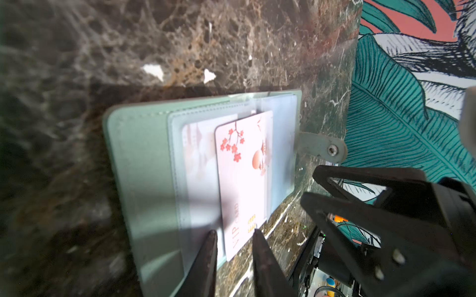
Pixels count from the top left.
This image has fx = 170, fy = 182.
Operator: Robot self-check: advance 1 cm in gripper direction; still short of the VIP card at pixel (242,180)? True or false?
Robot: True
Operator: lateral offset of the VIP card at pixel (242,180) from the end effector's fingertips. Report lengths in centimeters. Tell me briefly.
Robot: Close to 0.7 cm right.
Operator: In the camera's picture, would you move the gripper up or down to point at the VIP card at pixel (242,180)? Answer in a sentence.
Robot: Move the hand up.
